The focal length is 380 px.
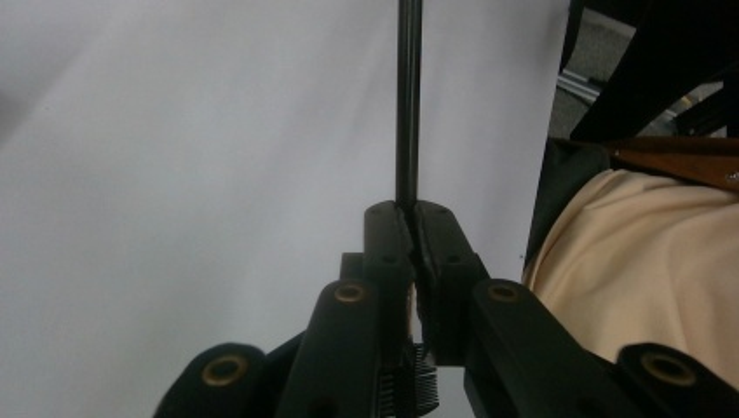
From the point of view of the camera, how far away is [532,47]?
11.38 inches

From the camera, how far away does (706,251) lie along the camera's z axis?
250 mm

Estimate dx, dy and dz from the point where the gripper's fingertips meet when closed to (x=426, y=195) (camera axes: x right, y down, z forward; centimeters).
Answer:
(2.3, -1.5, 10.8)

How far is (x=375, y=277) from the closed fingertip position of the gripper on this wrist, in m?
0.04

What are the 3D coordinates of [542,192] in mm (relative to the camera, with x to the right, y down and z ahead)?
(139, -13, 303)

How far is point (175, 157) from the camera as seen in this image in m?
0.20

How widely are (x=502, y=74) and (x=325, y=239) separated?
18.0 cm

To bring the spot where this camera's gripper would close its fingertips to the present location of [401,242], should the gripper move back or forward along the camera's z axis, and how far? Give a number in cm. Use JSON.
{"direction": "back", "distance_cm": 2.6}

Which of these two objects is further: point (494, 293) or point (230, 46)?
point (230, 46)

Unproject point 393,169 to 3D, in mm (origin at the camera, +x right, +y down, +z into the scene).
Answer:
(13, -23, 223)

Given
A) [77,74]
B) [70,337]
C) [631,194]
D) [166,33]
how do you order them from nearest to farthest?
1. [70,337]
2. [77,74]
3. [166,33]
4. [631,194]

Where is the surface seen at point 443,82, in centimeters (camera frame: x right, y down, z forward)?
(5.0, -8.6, 25.8)

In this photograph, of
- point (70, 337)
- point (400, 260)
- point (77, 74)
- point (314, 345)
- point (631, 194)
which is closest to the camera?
point (314, 345)

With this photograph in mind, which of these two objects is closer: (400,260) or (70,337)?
(400,260)

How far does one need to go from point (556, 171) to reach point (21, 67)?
363 millimetres

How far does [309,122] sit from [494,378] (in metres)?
0.19

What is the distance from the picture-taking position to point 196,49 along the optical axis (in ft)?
0.75

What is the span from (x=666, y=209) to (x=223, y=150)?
0.31 meters

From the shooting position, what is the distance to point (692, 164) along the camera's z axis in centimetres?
31.1

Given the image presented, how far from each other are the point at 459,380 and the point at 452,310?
128 millimetres

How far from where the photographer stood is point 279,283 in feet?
0.61

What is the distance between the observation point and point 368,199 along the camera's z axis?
8.38 inches

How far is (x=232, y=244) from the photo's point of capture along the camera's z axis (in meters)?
0.19

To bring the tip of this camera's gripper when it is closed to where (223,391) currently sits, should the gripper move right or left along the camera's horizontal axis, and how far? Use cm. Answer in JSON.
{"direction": "left", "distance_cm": 3.0}

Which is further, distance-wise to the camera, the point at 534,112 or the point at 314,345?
the point at 534,112

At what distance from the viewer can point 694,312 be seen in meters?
0.23

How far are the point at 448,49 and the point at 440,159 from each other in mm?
93
